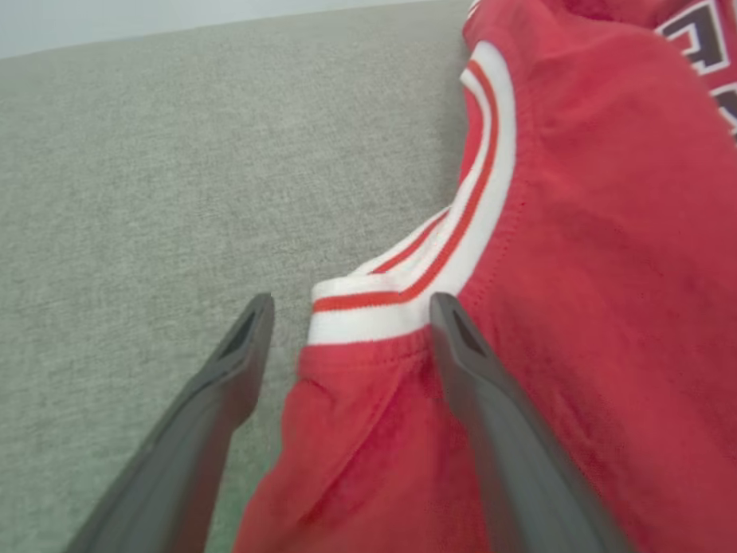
Query: How far does pixel (58, 502) lie from the point of view of this shot in inches? Answer in a sentence.
Result: In this image, the depth of pixel (58, 502) is roughly 3.3 inches.
Query: Depth to pixel (33, 119), please. Report lengths in inches. Answer in a sentence.
Result: The distance between the camera and pixel (33, 119) comes out to 7.0 inches.
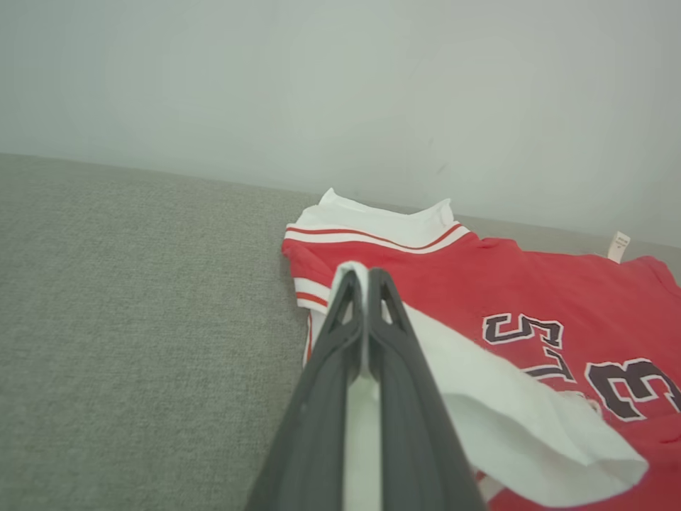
Query: How far does pixel (220, 253) lie from the point of view of this shot in inches? Answer in a sentence.
Result: In this image, the depth of pixel (220, 253) is roughly 9.5 inches.
Query: Depth to pixel (108, 223), please. Report lengths in inches. Answer in a sentence.
Result: The distance between the camera and pixel (108, 223) comes out to 9.7 inches.
